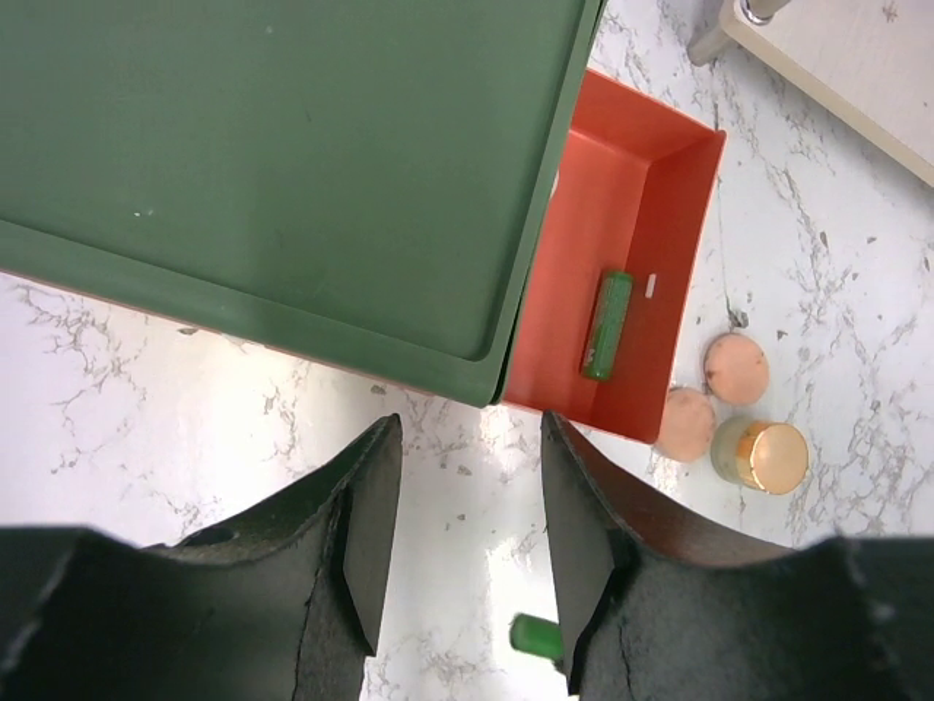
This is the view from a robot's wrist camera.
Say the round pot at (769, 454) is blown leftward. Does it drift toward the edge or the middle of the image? the middle
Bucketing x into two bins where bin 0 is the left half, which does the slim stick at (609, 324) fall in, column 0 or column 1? column 1
